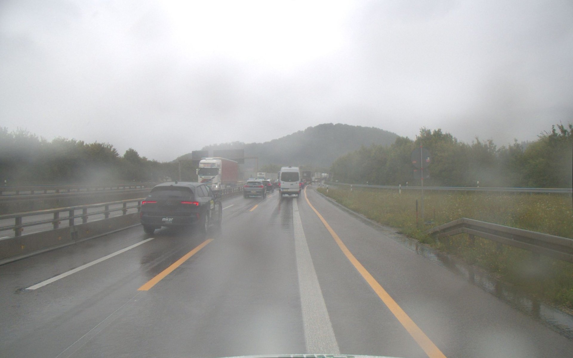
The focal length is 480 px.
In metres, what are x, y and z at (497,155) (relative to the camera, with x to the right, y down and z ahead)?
(22.45, -2.10, 52.48)

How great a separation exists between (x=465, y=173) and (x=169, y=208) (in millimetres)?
49276

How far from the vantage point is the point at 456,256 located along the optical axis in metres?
10.4

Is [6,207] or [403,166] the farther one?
[403,166]

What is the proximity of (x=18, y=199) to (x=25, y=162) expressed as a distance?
53.3m

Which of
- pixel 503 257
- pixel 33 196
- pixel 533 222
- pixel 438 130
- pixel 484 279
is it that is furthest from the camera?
pixel 438 130

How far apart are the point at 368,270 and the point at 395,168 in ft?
239

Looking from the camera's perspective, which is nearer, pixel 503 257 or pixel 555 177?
pixel 503 257

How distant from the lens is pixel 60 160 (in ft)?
255

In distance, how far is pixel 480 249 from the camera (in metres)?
9.32

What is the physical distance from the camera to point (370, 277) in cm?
788

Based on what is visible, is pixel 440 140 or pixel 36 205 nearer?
pixel 36 205

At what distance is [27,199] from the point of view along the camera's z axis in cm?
2309

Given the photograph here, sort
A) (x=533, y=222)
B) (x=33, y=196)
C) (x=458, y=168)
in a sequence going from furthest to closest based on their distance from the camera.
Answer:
(x=458, y=168) → (x=33, y=196) → (x=533, y=222)

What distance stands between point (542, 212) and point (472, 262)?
368 inches

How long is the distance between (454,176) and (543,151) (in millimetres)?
14771

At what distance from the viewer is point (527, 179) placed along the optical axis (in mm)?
45656

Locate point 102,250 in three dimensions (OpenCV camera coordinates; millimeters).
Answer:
(-4138, 1566, 10582)

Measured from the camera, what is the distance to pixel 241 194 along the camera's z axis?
158 ft

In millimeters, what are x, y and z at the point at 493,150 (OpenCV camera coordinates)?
(22134, -2647, 52753)

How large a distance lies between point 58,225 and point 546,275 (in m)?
9.68

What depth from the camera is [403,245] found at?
38.5ft

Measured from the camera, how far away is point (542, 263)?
7653 mm
